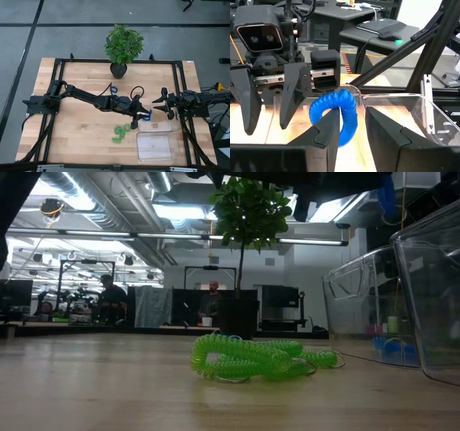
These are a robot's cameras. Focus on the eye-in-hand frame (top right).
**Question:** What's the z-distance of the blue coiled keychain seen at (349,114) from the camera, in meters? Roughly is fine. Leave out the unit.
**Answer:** 0.12

